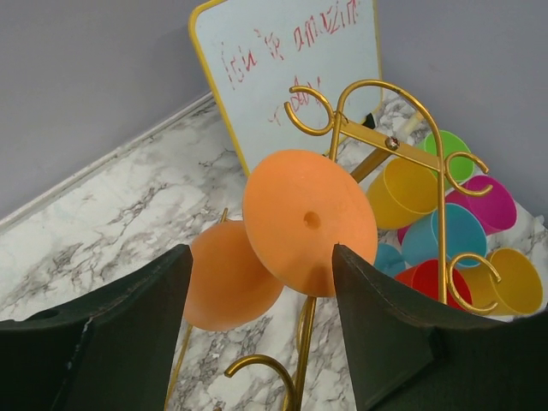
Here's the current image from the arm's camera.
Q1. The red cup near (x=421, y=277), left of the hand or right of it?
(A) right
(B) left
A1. (A) right

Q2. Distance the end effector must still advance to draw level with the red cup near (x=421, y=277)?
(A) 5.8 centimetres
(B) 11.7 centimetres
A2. (B) 11.7 centimetres

